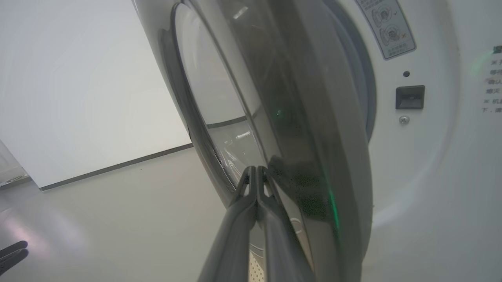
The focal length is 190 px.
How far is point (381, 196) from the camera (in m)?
0.250
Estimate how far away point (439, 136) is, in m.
0.174
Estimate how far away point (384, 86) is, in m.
0.191
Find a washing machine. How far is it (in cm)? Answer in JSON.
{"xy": [431, 157], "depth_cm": 18.6}
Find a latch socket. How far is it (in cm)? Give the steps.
Pixel: (410, 97)
Endpoints: (409, 109), (410, 86)
Size in pixels = sqrt((410 - 409)^2 + (109 - 86)^2) = 23 px
True size ≈ 2.2 cm
Distance from the camera = focal length * true size / size in pixels = 190 * 2.2 / 23 = 18.2 cm
